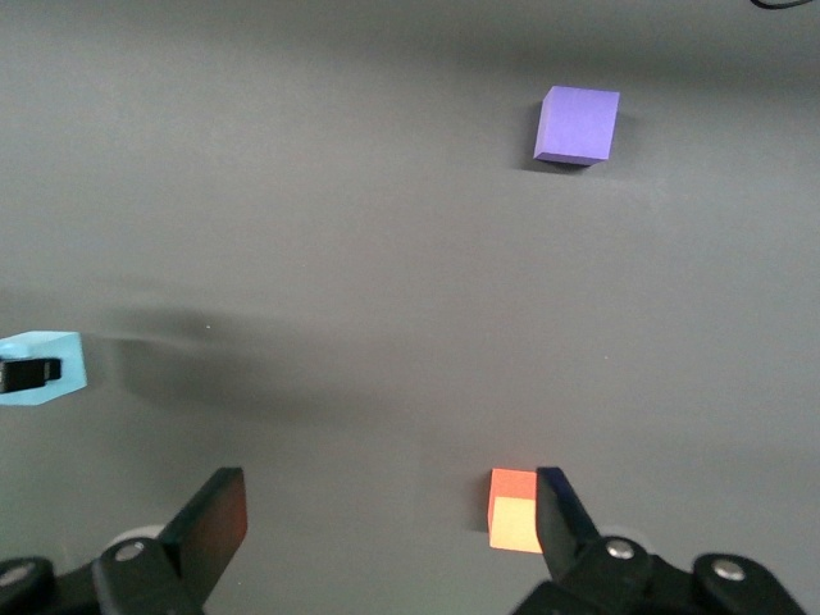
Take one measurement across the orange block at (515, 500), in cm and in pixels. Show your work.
Actual span ≈ 8.5 cm
Opposite edges: (515, 470), (515, 550)
Span in the image = 550 - 470 = 80 px
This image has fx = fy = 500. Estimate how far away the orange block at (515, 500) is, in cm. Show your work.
Depth = focal length × actual span / span in the image = 500 × 8.5 / 80 = 53.1 cm
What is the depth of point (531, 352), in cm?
56.3
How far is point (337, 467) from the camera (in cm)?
61.3
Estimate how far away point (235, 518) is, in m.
0.150
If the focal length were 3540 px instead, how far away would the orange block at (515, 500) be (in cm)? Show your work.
Depth = focal length × actual span / span in the image = 3540 × 8.5 / 80 = 376.1 cm
